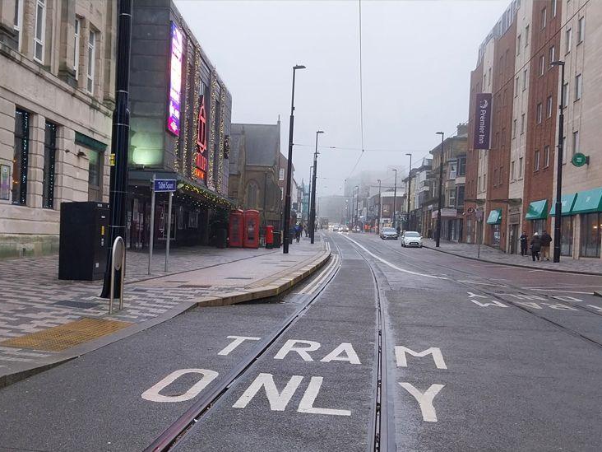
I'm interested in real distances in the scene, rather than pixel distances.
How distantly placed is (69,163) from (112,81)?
514cm

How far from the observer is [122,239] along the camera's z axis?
9.72 meters

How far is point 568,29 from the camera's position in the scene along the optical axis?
36.3 m

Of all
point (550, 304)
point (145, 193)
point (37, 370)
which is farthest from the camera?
point (145, 193)

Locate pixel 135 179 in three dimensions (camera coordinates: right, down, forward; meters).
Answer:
(-6.98, -1.97, 26.36)

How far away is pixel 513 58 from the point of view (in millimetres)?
48497

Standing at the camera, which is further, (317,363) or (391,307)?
(391,307)

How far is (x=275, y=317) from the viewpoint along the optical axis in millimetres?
9713

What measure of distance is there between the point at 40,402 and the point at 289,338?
3.57 m

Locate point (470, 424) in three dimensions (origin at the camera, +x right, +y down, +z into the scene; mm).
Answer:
(1237, 1452, 4629)

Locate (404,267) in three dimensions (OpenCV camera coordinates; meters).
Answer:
(3.99, 1.63, 24.44)

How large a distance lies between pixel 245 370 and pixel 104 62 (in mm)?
20805

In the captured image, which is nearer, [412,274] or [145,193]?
[412,274]

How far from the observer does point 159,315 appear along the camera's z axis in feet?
29.9

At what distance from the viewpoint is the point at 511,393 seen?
5.61m

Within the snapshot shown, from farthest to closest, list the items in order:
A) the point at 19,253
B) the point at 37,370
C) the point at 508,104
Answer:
the point at 508,104 → the point at 19,253 → the point at 37,370

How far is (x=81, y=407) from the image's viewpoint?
15.6 ft

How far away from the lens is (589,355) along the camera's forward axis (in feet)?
24.8

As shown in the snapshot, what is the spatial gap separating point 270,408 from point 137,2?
28203 millimetres

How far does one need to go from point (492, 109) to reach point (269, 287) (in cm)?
4594

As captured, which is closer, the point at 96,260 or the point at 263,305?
the point at 263,305

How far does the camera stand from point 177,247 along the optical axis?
1369 inches

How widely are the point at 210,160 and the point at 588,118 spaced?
2303 cm
